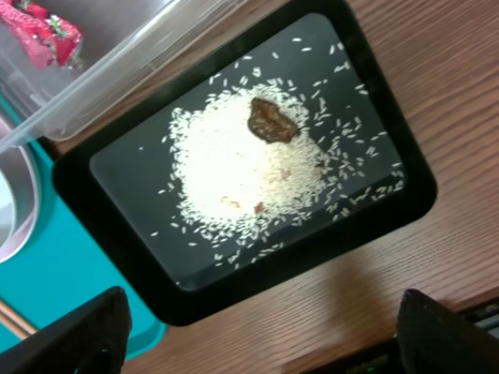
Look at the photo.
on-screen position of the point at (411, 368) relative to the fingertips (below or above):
below
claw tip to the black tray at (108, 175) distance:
11 inches
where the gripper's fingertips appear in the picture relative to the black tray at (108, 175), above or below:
below
